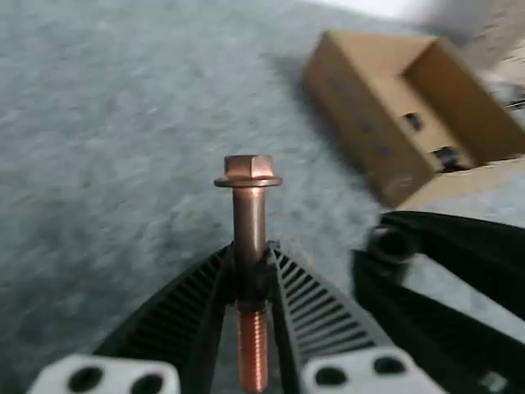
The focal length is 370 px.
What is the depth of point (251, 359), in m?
0.120
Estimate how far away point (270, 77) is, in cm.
33.3
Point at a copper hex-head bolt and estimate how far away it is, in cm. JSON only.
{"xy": [248, 174], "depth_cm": 10.6}
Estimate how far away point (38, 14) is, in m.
0.283
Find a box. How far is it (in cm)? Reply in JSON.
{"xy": [362, 89], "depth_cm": 28.2}
